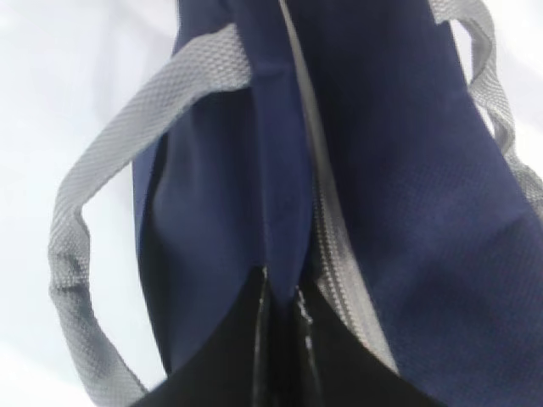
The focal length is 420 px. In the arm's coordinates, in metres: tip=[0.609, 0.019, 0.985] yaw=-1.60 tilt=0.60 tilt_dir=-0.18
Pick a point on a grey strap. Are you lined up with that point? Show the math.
Grey strap: pixel (212, 64)
Spot straight below the gripper: (279, 299)
Gap right in the picture ~ -0.022 m
Gap up in the picture ~ 0.072 m
Picture right, in the arm's axes = (cos(yaw), sin(yaw)) = (cos(-1.60), sin(-1.60)) = (-0.029, -1.000)
Picture up, in the arm's axes = (-sin(yaw), cos(yaw)) = (1.000, -0.029)
Move = gap right * picture right + gap up * picture up = -0.022 * (-0.029, -1.000) + 0.072 * (1.000, -0.029) = (0.073, 0.020) m
Target = tip + move = (0.609, 0.019) + (0.073, 0.020) = (0.682, 0.039) m
Distance to move = sqrt(0.073**2 + 0.020**2) = 0.076 m
Lined up (within 0.02 m)? 0.076 >= 0.02, so no
